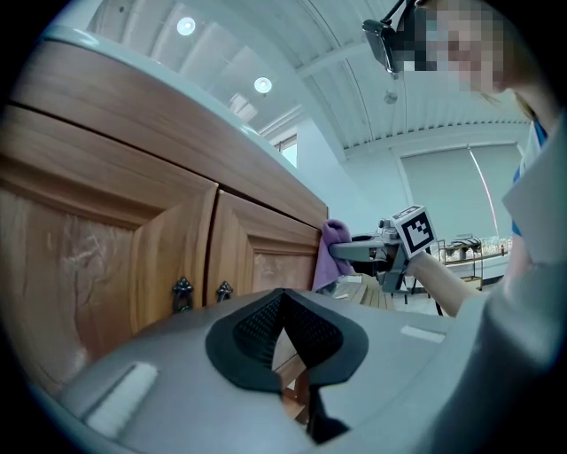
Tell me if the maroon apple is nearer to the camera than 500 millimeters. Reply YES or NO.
not found
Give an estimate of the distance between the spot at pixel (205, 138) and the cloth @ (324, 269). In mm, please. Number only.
268
